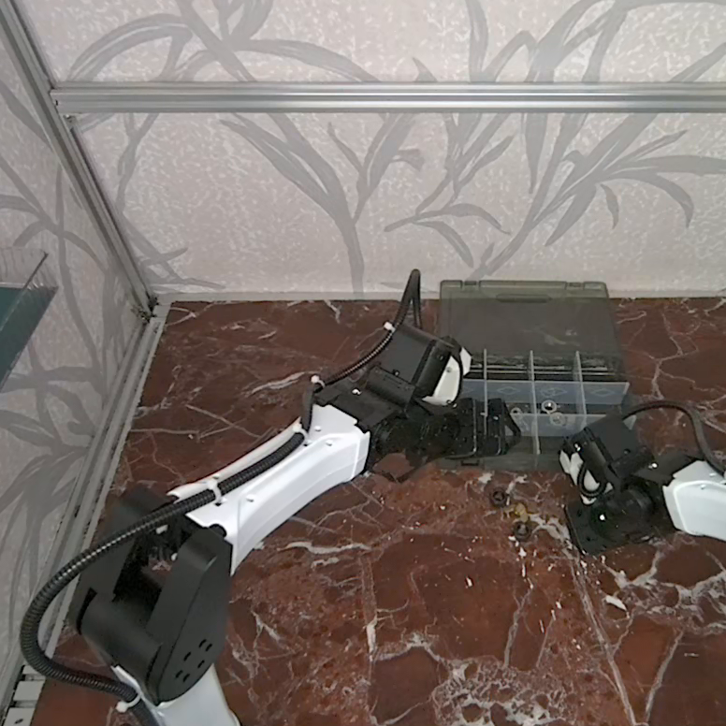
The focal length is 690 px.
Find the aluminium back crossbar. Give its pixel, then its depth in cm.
(502, 98), 99.0 cm
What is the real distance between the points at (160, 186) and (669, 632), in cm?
99.1
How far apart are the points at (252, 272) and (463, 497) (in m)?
0.572
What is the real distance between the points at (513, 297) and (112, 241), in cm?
68.3
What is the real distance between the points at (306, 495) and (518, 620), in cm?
42.6
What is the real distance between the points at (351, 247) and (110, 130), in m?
0.406
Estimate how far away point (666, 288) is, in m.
1.289
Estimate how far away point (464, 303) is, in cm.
125.5
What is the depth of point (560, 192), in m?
1.126
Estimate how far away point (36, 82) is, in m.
0.923
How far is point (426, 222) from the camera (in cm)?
116.7
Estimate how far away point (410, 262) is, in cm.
121.8
